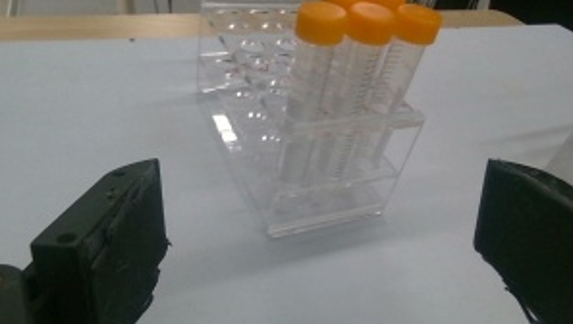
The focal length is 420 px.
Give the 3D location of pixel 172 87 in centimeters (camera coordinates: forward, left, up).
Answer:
(33.3, 9.0, 5.9)

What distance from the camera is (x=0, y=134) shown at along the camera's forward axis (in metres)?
0.260

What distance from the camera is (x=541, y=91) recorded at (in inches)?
17.36

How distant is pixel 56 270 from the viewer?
0.201 ft

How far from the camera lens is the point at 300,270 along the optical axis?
0.219 m

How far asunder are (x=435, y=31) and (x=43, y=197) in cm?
21.8

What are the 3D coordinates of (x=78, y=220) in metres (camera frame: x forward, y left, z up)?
(0.067, 0.034, -0.010)

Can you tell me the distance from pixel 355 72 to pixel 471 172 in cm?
16.8

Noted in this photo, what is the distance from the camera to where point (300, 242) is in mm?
234

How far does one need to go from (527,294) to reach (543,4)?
1.473 m

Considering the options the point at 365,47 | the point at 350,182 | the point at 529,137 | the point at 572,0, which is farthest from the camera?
the point at 572,0

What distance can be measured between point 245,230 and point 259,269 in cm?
2.7

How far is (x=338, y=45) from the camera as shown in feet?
0.572

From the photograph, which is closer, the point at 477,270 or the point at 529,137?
the point at 477,270

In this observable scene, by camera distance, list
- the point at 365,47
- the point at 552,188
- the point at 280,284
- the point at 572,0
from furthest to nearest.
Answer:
the point at 572,0, the point at 280,284, the point at 365,47, the point at 552,188

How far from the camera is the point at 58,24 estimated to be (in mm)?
428

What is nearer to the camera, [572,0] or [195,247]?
[195,247]

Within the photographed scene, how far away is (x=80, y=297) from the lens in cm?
6.2

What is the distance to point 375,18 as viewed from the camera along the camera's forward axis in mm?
176

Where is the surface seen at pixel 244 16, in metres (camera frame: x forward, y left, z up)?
(0.288, 0.029, 0.099)

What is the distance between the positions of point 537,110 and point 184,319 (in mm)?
379

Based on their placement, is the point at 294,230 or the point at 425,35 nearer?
the point at 425,35

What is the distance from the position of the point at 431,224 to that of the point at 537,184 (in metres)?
0.188
